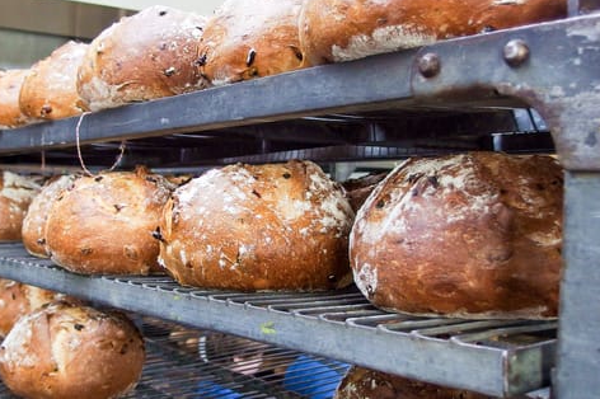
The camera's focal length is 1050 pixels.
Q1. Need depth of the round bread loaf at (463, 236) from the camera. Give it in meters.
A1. around 1.143 m

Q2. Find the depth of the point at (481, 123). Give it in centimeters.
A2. around 141.6 cm

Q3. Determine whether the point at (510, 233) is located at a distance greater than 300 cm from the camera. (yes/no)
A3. no

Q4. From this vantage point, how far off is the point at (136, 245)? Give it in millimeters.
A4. around 1491 mm

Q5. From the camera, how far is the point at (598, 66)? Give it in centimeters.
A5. around 101.3 cm

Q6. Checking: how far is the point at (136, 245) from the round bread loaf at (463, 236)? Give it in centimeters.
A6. around 52.6 cm

